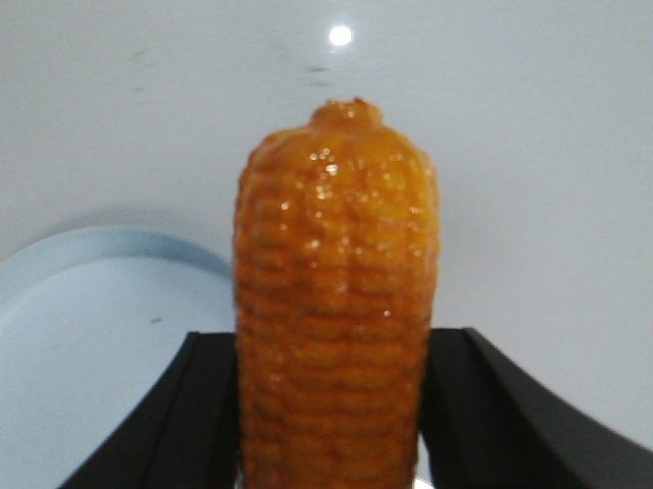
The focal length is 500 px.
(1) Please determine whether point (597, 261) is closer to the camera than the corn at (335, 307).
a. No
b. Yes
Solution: a
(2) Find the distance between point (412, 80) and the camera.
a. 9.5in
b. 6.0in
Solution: a
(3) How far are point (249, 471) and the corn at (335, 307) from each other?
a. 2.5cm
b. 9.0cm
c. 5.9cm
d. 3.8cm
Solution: d
